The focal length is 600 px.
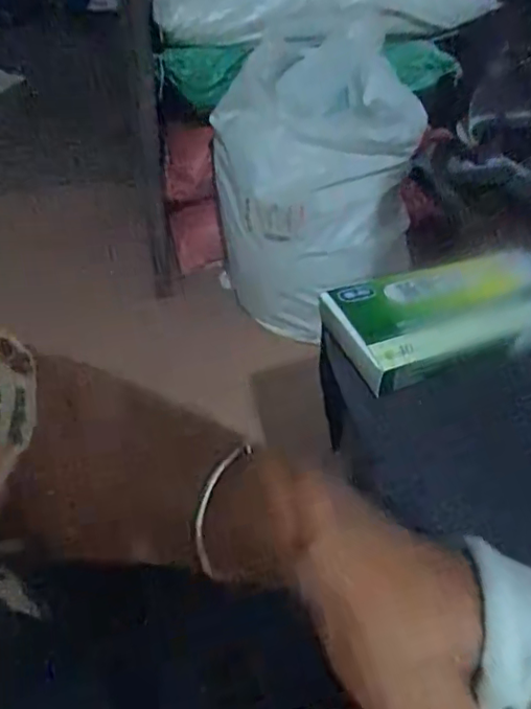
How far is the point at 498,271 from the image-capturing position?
0.44 m

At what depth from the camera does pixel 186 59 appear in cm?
104.8

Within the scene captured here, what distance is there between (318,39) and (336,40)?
0.107ft

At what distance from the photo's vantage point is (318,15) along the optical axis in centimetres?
103.9

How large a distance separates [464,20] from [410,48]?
0.19 m

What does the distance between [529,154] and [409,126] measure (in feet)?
1.95

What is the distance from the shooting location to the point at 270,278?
1110 millimetres

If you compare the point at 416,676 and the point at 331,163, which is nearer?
the point at 416,676

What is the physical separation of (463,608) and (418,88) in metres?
1.23

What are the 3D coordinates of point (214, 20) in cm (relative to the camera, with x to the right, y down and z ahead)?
(-8.7, -58.0, 102.6)

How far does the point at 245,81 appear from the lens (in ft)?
3.21

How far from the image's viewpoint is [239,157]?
3.429ft

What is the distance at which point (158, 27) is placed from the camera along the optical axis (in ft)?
3.43

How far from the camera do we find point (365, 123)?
40.30 inches

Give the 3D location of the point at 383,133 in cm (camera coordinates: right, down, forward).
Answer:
(20.0, -37.7, 99.9)

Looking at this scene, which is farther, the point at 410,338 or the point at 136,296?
the point at 136,296

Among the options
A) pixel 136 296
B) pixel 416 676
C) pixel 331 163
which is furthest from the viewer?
pixel 136 296

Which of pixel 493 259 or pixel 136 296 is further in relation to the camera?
pixel 136 296

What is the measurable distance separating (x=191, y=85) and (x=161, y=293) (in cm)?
40.6

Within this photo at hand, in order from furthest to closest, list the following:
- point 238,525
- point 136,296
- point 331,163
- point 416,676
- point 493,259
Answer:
point 136,296 → point 331,163 → point 493,259 → point 238,525 → point 416,676

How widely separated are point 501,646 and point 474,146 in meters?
1.41

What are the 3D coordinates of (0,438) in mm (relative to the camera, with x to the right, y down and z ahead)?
(-108, 34, 254)

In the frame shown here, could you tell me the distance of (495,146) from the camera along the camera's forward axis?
1.41 meters
